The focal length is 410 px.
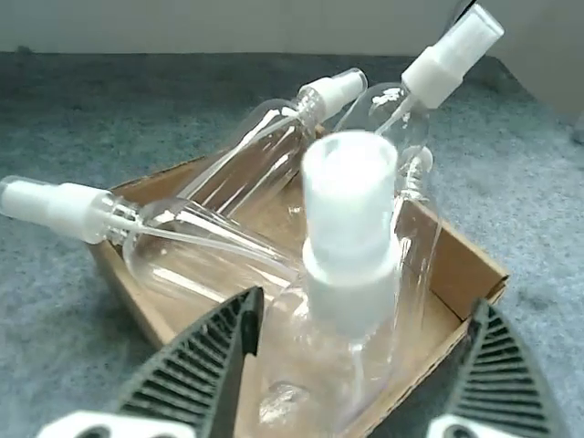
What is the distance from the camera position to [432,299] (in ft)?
0.794

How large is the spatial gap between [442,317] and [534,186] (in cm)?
17.7

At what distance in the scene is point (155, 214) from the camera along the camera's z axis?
7.12 inches

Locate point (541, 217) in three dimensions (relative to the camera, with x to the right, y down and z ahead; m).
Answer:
(0.183, -0.002, 0.317)

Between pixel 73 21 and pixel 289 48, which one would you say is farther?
pixel 289 48

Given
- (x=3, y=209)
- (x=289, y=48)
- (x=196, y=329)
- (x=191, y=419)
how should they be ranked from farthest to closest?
1. (x=289, y=48)
2. (x=3, y=209)
3. (x=196, y=329)
4. (x=191, y=419)

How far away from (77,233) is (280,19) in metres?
0.318

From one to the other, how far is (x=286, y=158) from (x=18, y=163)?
0.568 ft

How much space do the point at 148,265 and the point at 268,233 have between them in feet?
0.289

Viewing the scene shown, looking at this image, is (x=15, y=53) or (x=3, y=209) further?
(x=15, y=53)

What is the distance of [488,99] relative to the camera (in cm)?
43.2

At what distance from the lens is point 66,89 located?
323 millimetres

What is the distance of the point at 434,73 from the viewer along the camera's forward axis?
184 mm

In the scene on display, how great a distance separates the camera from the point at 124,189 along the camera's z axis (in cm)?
21.3

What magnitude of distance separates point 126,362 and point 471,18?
0.711ft

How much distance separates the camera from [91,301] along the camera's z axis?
20.9 centimetres

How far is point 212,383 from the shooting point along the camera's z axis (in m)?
0.089

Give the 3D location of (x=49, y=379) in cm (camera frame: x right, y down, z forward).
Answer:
(-11.1, 7.0, 18.1)

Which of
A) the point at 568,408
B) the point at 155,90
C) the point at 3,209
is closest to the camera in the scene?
the point at 3,209

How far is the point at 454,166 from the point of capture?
343mm

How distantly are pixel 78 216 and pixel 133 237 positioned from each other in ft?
0.073

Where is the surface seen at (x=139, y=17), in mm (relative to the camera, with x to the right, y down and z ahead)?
(-144, -178, 364)

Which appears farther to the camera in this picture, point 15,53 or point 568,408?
point 15,53
